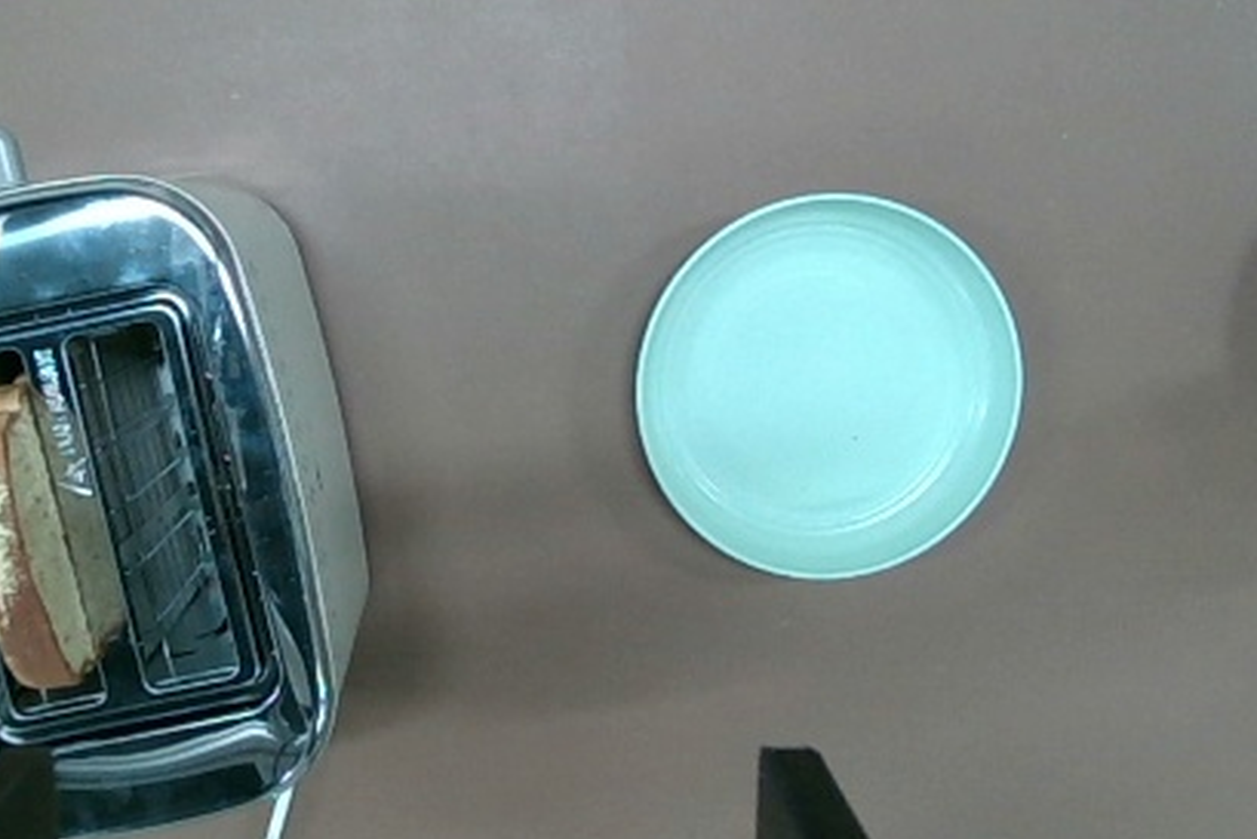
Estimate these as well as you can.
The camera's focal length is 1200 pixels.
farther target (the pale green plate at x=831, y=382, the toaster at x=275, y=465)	pale green plate
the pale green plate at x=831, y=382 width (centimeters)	20
